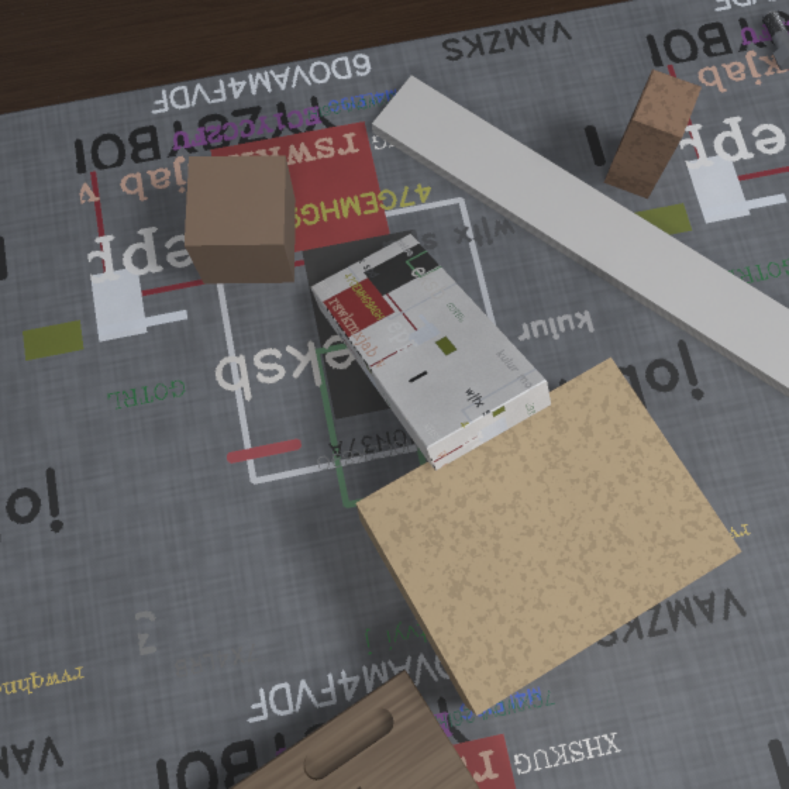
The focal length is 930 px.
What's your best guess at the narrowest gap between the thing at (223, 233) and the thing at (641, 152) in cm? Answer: Around 15 cm.
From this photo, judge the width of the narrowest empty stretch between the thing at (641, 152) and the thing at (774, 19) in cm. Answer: Around 8 cm.
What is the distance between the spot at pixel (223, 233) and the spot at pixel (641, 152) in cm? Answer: Around 19 cm.
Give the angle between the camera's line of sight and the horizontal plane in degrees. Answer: Around 74°.
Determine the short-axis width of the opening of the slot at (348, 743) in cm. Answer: Around 1 cm.
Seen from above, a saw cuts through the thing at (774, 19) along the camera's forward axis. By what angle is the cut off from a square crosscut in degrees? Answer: Around 74°.
